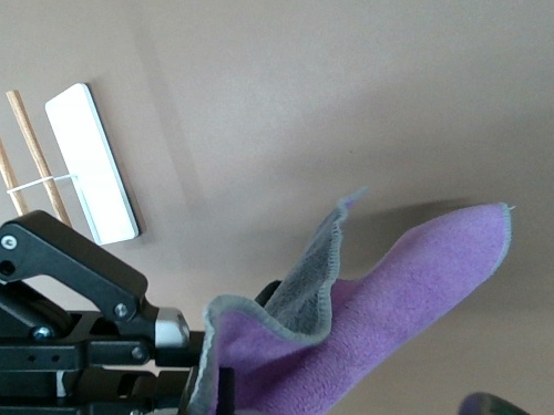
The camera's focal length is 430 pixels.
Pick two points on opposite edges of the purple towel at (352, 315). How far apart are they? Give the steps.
Real span ≈ 6.9 cm
Edges: (304, 257), (387, 356)
Apparent span = √((387 − 304)² + (356 − 257)²) = 129 px
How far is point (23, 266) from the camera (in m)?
0.22
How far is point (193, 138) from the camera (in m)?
0.55
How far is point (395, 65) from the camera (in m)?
0.39
